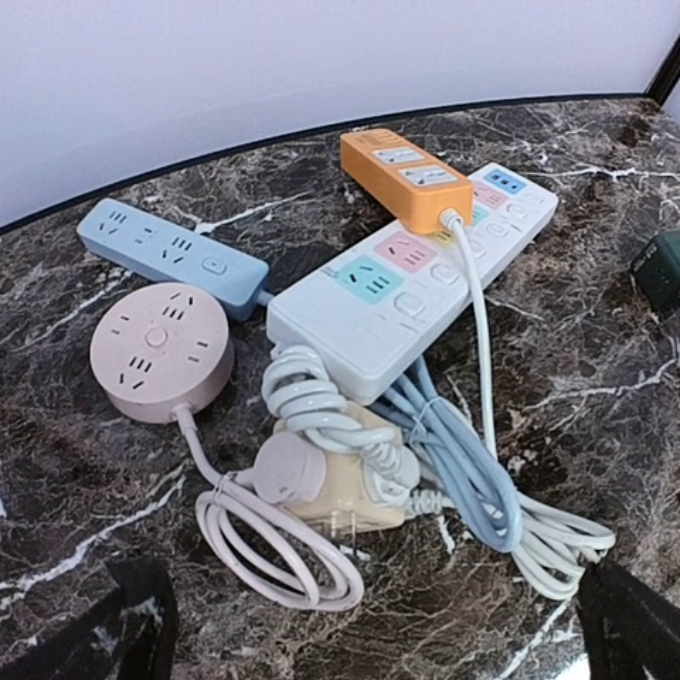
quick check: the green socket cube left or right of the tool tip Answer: Right, no doubt.
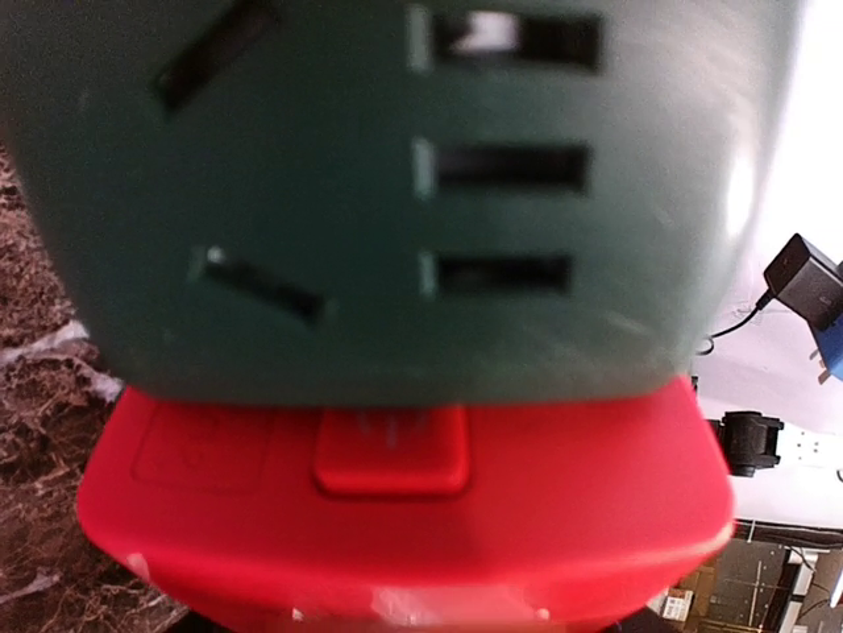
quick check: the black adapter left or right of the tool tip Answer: Right, no doubt.
